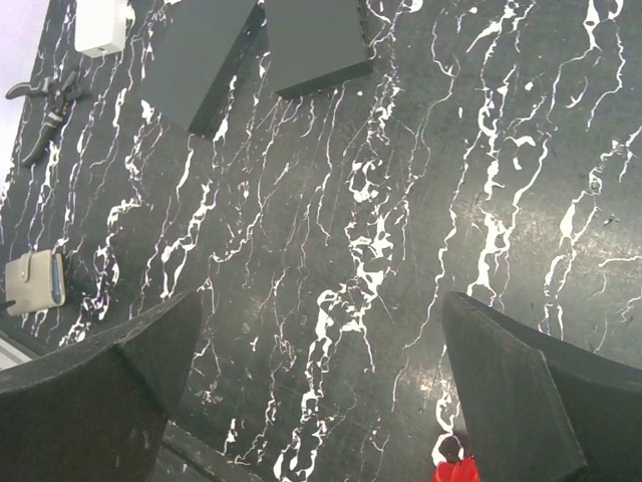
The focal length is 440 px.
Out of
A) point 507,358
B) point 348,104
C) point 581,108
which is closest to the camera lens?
point 507,358

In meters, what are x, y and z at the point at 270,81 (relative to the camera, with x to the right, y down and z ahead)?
(-0.056, -0.176, 0.483)

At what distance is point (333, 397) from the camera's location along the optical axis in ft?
1.40

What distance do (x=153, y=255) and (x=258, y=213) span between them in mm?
157

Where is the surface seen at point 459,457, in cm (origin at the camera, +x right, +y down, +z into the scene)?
(12.2, 18.9, 37.5)

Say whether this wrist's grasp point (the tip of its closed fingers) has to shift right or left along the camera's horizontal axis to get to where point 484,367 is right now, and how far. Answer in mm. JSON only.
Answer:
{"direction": "right", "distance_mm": 42}

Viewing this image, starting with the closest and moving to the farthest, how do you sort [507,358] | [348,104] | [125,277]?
[507,358], [348,104], [125,277]

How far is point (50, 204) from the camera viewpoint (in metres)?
0.62

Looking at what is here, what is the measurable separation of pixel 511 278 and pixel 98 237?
50.5cm

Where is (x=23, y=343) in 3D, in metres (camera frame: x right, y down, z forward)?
(-0.433, 0.150, 0.629)

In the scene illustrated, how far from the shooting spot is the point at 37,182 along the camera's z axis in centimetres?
64.0

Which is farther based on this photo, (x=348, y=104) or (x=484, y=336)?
(x=348, y=104)

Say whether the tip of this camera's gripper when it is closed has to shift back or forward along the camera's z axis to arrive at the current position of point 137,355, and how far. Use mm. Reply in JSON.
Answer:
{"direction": "back", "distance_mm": 49}

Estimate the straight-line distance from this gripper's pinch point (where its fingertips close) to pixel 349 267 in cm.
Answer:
28.2

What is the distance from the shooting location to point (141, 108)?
1.841ft

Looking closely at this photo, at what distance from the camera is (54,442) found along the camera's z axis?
0.228 ft

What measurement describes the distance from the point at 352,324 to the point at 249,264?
0.13m

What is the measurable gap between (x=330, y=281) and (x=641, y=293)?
26.1cm

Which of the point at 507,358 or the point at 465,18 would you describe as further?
the point at 465,18

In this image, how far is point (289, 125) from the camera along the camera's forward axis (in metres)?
0.47

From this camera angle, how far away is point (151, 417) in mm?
108

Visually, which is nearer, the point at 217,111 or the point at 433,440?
the point at 433,440

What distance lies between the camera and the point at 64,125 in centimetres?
62.2

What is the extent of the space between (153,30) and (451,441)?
58.6 centimetres

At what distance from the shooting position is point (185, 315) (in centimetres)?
13.5

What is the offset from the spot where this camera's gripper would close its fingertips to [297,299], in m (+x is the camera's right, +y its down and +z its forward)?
(-0.024, 0.040, 0.301)

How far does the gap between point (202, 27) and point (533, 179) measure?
15.37 inches
